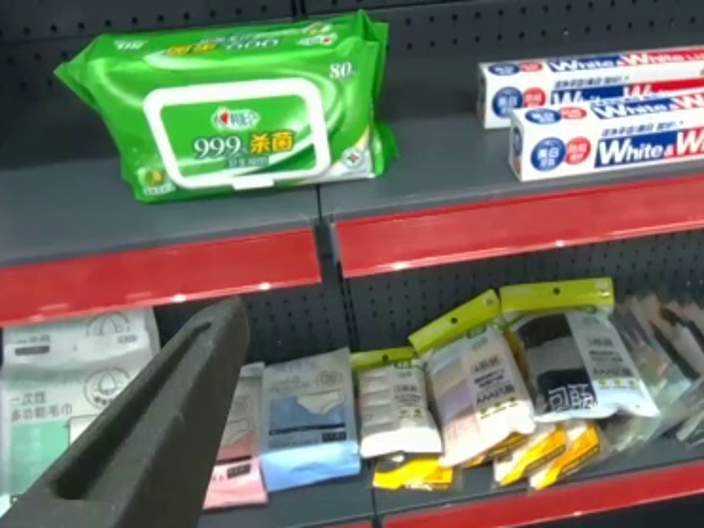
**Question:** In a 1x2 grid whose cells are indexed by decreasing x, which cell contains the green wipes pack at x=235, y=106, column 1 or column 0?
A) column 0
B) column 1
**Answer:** B)

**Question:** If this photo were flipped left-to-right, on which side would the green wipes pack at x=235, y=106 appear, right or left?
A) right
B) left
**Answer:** A)

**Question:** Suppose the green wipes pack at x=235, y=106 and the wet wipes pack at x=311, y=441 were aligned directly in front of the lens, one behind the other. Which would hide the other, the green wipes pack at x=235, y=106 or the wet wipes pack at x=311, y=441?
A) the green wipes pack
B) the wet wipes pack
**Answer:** A)

